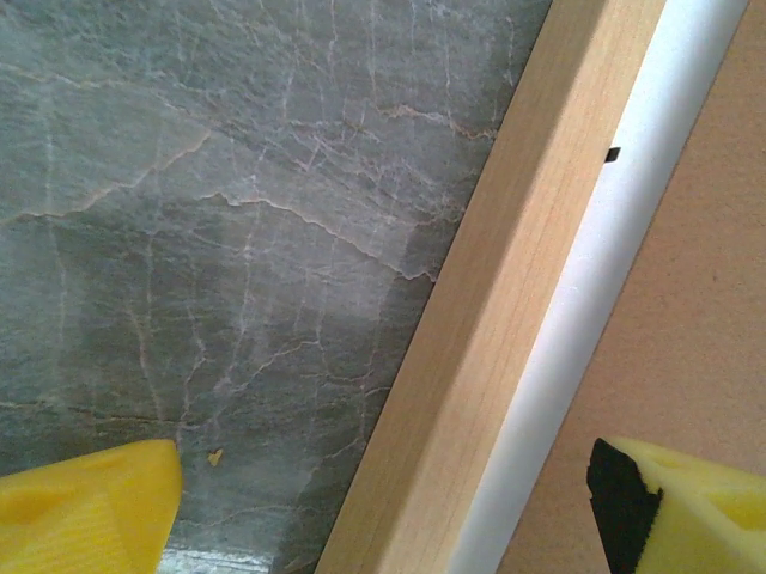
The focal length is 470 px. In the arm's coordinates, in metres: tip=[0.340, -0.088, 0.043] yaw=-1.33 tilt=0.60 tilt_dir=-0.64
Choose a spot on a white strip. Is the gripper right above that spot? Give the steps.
White strip: at (695, 30)
Spot straight below the gripper: (327, 414)
Offset right in the picture ≈ 0.140 m
Offset up in the picture ≈ 0.117 m
Picture right, in the arm's axes = (cos(yaw), sin(yaw)) = (cos(-1.33), sin(-1.33)) = (0.238, -0.971)
Picture up, in the arm's axes = (-sin(yaw), cos(yaw)) = (0.971, 0.238)
Move = offset right × picture right + offset up × picture up = 0.140 × (0.238, -0.971) + 0.117 × (0.971, 0.238) = (0.147, -0.108) m
Target = tip + move = (0.340, -0.088) + (0.147, -0.108) = (0.487, -0.196) m
Distance to move = √(0.147² + (-0.108)²) = 0.182 m
Lined up (within 0.02 m)? 0.182 ≥ 0.02, so no
